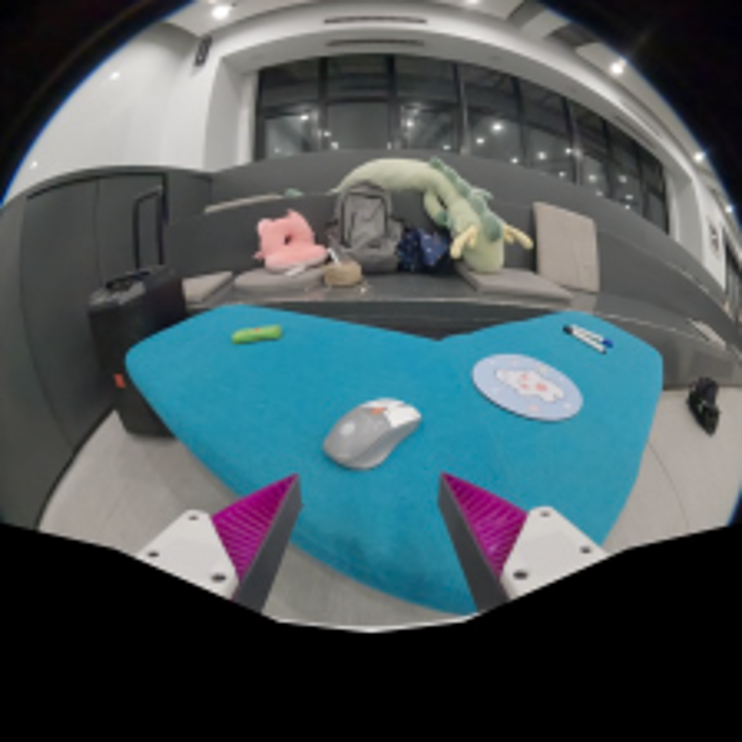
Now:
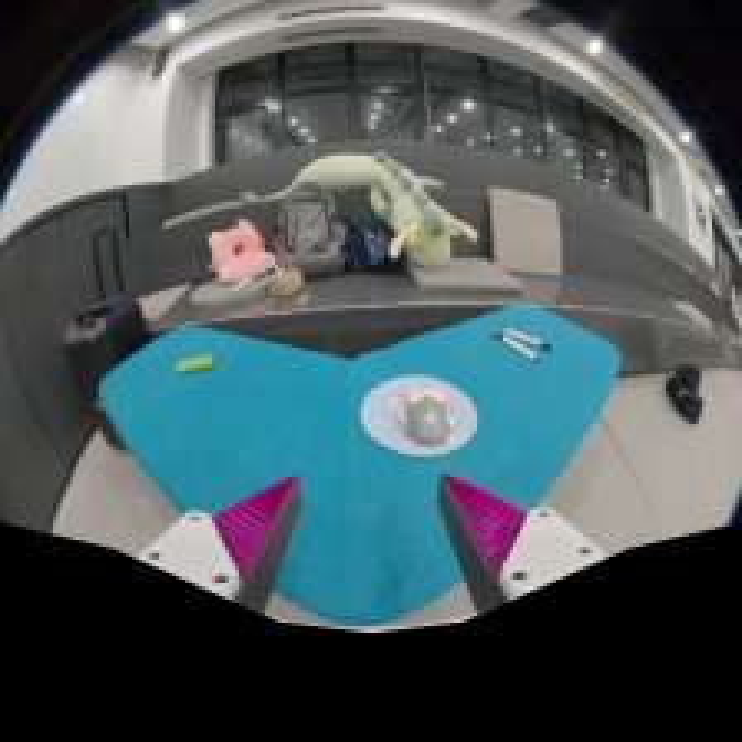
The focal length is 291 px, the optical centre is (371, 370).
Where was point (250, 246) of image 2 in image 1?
[300, 238]
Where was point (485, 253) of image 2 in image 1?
[530, 265]
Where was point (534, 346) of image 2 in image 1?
[599, 341]
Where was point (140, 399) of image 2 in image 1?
[184, 365]
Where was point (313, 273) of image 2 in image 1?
[368, 269]
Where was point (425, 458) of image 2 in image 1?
[551, 423]
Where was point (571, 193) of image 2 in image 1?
[602, 214]
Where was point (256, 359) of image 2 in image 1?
[331, 333]
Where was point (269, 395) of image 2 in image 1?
[360, 365]
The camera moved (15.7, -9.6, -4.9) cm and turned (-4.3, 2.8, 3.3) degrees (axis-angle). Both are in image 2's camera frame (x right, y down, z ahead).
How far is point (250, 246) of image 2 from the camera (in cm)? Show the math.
Match in image 1: (300, 238)
Lens distortion: too large to triangulate
Depth ≈ 125.0 cm
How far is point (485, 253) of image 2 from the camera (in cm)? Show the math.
Match in image 1: (530, 265)
Lens distortion: too large to triangulate
Depth ≈ 140.2 cm
